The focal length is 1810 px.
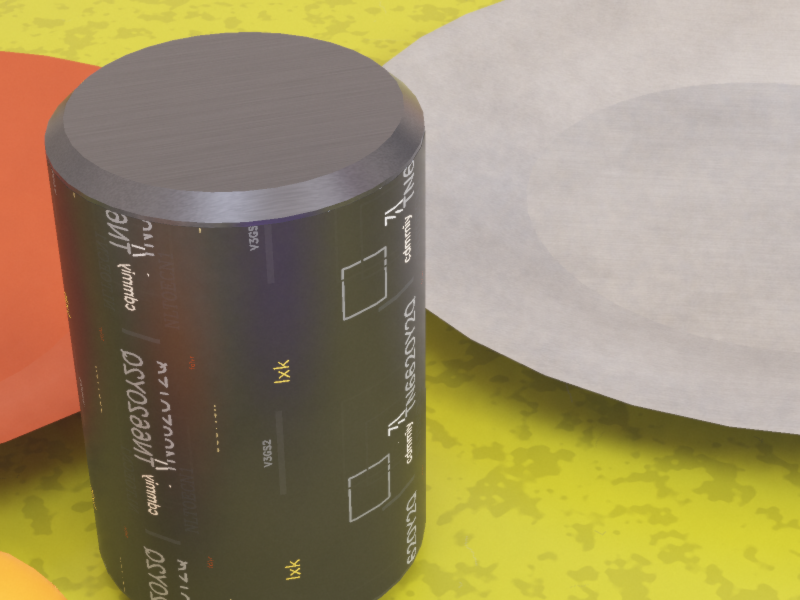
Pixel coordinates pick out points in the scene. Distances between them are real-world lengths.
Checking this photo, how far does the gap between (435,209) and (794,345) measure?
0.107m

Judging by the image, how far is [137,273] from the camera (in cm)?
33.4

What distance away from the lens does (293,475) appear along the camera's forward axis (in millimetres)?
358

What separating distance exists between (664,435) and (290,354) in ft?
0.439

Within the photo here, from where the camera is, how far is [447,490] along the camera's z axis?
0.426 meters

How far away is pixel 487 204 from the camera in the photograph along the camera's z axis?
519 millimetres

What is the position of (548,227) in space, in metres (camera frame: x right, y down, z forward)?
(0.042, -0.021, 0.515)

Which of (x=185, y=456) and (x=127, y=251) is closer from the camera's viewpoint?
(x=127, y=251)

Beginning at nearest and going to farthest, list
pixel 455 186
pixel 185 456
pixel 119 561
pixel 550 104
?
1. pixel 185 456
2. pixel 119 561
3. pixel 455 186
4. pixel 550 104

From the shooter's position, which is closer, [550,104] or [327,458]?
[327,458]

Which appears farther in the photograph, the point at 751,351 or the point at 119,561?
the point at 751,351

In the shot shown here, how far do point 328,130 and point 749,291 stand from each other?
7.16 inches

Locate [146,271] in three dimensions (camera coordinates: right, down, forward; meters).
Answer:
(-0.047, -0.005, 0.333)

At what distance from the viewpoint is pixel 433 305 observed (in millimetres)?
455

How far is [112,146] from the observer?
1.113 feet

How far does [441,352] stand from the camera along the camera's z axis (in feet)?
1.549

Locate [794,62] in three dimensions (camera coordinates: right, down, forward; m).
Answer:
(0.129, -0.078, 0.593)

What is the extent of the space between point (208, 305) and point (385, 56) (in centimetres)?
29.5

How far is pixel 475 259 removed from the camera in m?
0.487

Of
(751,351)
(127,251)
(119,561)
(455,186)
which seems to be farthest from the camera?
(455,186)

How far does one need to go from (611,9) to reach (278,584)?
11.71 inches

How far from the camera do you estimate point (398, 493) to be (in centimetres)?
38.1

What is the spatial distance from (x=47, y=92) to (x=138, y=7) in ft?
0.339
